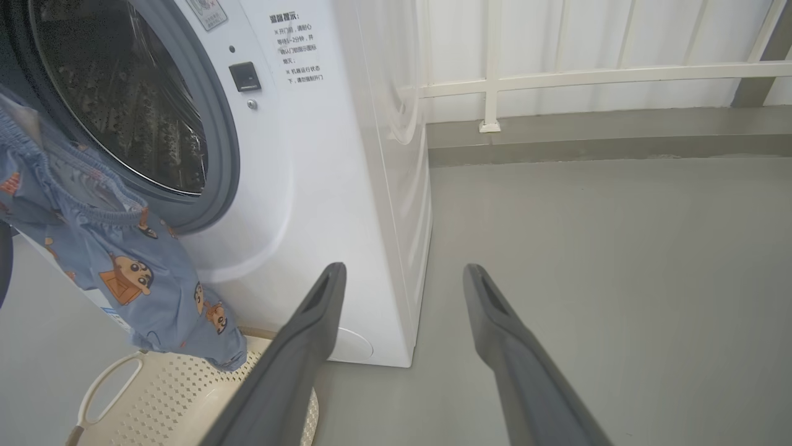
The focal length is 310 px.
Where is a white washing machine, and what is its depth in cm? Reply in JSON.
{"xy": [249, 113], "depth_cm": 27.0}
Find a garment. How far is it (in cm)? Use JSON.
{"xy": [70, 205], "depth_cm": 26.8}
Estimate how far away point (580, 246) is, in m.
0.649
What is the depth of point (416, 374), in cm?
49.0
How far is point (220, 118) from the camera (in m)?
0.276
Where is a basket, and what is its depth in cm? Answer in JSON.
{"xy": [169, 403], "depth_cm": 48.2}
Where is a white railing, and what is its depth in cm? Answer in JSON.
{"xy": [705, 72], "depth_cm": 83.2}
